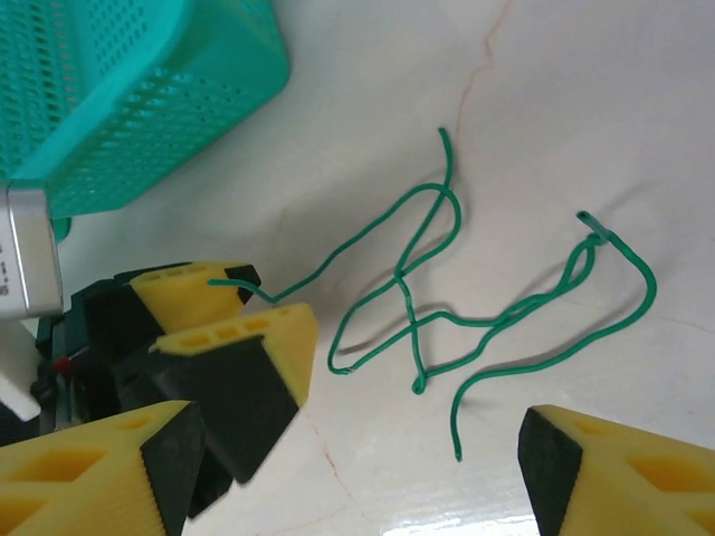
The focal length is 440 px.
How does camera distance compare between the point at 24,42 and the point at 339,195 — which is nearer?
the point at 339,195

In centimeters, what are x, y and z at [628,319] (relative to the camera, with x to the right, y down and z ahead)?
(10.7, 2.0, 17.0)

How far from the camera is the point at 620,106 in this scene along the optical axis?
0.575ft

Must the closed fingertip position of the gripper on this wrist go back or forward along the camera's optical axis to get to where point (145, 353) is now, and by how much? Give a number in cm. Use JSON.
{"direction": "forward", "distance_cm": 5.4}

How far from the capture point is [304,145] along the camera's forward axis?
0.26m

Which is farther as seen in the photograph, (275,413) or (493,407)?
(493,407)

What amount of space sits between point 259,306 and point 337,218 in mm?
77

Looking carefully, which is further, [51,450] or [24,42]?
[24,42]

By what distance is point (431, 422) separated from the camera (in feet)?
0.70

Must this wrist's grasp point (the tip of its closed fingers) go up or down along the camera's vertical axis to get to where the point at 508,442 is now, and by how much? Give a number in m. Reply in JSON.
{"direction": "down", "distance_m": 0.044}

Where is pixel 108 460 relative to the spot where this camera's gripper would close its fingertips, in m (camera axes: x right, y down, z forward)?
(-0.039, -0.004, -0.027)

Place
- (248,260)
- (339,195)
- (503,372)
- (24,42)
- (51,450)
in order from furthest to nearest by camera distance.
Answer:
(24,42) > (248,260) > (339,195) > (503,372) > (51,450)

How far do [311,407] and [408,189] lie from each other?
0.13m

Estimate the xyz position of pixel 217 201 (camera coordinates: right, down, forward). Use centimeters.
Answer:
(-9.3, -4.5, 29.4)

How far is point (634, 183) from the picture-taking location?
0.17 m

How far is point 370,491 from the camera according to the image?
229mm

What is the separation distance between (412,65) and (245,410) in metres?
0.18

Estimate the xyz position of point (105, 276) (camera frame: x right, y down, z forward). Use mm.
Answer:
(-208, 7, 362)

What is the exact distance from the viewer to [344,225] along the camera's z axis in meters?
0.24

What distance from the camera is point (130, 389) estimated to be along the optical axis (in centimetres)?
13.6

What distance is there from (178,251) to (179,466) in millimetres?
253

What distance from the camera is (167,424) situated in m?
0.08

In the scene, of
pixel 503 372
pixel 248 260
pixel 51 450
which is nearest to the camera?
pixel 51 450

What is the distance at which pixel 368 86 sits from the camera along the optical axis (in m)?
0.24

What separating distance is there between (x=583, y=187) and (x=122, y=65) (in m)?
0.20

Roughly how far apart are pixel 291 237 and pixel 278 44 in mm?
110

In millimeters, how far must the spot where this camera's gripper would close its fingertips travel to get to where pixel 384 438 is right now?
143
